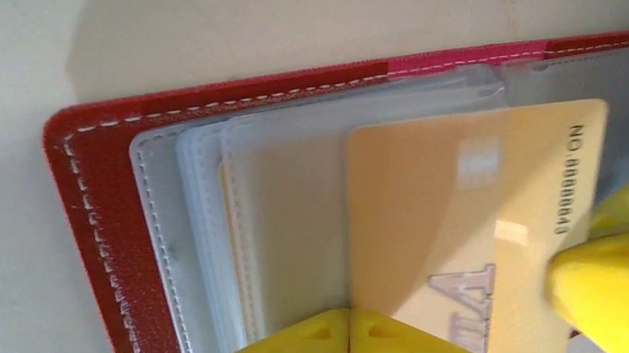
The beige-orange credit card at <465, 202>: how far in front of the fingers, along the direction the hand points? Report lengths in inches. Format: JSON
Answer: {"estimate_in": 0.4}
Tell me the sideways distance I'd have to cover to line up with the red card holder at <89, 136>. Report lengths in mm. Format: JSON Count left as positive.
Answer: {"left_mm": 40}
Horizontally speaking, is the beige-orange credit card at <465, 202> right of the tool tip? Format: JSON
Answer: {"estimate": true}
